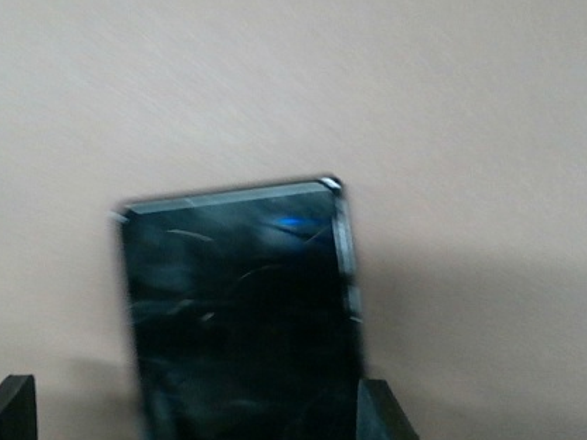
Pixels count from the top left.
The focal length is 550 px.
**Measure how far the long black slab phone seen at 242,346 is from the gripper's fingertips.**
0.7 inches

